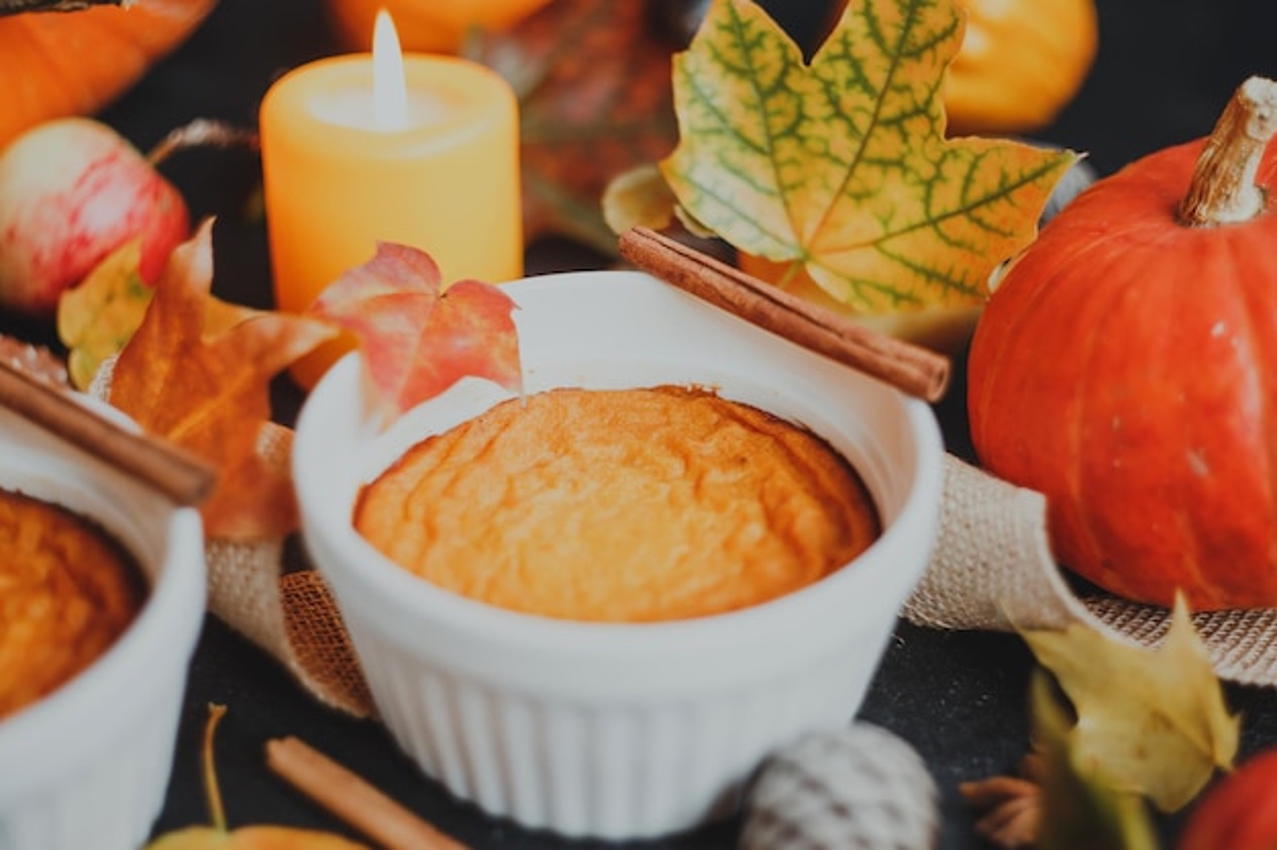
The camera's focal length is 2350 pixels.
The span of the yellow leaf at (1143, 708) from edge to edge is 1.4 in.
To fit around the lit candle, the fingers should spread 1.9 in.
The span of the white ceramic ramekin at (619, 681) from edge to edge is 3.4 in.
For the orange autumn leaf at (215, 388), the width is 1.8 in.
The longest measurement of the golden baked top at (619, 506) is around 3.1 in.
